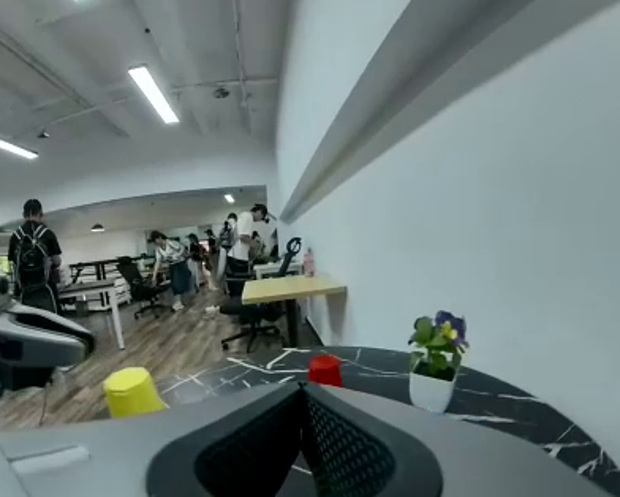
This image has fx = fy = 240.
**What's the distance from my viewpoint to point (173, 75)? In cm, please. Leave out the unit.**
237.4

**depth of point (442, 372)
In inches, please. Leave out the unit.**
12.2

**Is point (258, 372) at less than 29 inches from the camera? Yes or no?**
Yes

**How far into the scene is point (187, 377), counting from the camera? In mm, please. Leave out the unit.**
449

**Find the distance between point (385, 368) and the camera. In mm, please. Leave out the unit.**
457

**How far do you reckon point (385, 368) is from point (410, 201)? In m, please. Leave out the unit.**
0.514

